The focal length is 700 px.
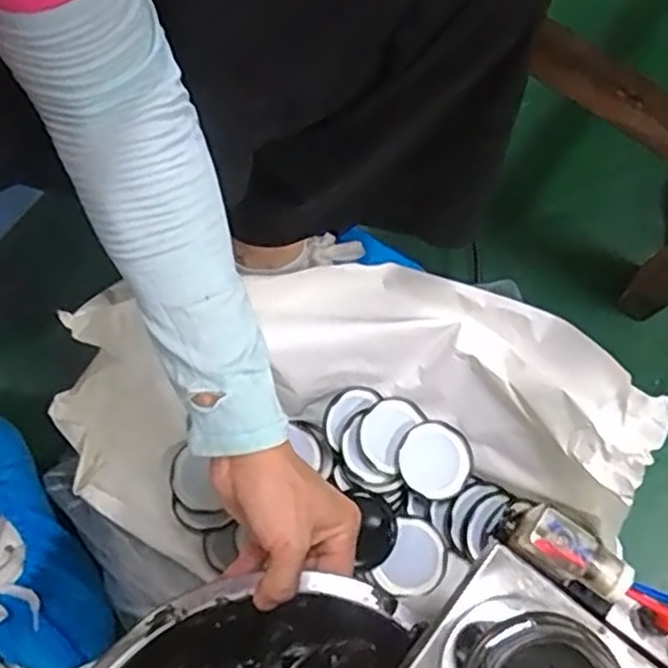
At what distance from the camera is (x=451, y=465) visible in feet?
1.966

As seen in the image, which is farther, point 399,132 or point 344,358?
point 344,358

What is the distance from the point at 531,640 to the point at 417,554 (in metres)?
0.298

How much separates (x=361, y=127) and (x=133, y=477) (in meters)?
0.403

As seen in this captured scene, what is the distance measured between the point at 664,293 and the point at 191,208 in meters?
0.431

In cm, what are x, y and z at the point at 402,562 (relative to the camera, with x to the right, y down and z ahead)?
(5.6, 18.5, 57.0)

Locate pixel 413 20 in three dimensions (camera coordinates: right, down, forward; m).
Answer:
(0.034, -0.134, 0.297)

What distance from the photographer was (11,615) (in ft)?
1.812

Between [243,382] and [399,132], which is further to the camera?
[243,382]

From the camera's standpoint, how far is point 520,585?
0.327m

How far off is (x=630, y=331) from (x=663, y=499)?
0.523ft

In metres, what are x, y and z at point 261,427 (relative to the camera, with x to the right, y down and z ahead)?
(-0.039, 0.050, 0.383)

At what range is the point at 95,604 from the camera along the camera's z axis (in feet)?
1.951

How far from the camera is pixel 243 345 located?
14.94 inches

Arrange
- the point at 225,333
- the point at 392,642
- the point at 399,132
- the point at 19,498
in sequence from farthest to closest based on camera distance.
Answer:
the point at 19,498 > the point at 392,642 > the point at 225,333 > the point at 399,132

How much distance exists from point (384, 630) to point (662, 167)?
1.745ft

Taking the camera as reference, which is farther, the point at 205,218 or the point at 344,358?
the point at 344,358

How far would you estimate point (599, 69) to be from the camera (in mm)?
435

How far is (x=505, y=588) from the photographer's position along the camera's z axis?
32.8 cm

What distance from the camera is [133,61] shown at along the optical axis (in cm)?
32.3

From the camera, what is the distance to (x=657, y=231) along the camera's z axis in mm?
688

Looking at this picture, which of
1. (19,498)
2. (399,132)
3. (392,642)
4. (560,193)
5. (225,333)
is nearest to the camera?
(399,132)

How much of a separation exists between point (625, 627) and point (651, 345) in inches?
15.91
